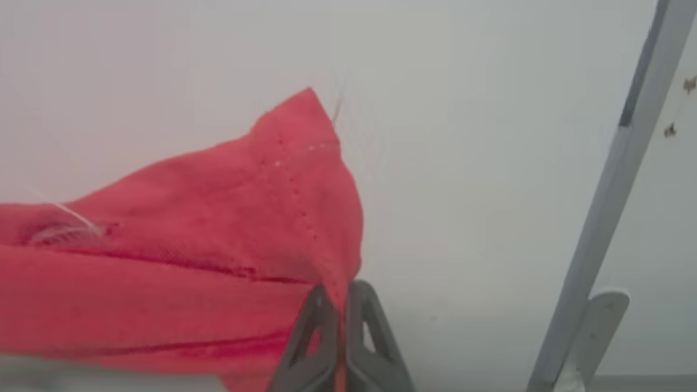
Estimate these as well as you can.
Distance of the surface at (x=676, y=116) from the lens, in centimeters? 34.9 centimeters
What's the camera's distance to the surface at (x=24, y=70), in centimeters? 27.5 centimeters
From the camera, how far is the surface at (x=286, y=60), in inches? 11.5 inches
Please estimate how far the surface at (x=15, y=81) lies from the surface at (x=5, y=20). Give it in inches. 1.5 inches
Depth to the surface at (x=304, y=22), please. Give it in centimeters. 28.0 centimeters
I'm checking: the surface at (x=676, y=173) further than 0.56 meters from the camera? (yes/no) no
